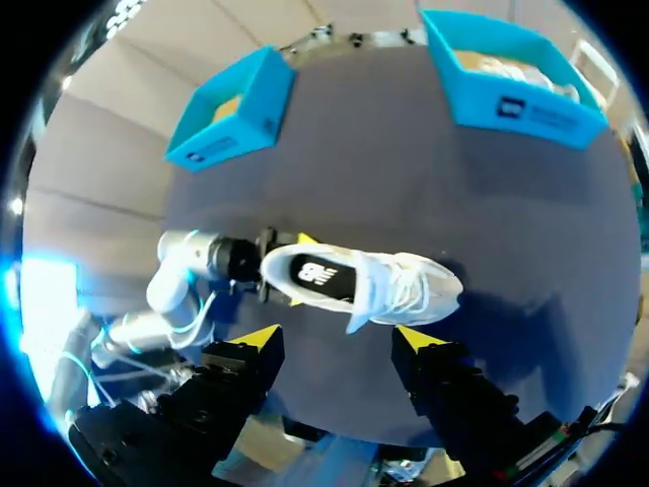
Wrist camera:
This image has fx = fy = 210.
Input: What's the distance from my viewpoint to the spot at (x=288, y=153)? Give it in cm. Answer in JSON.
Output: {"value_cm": 44.0}
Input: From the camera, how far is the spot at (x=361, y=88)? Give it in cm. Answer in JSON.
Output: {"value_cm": 39.7}
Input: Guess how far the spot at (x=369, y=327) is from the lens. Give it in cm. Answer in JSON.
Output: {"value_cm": 34.0}
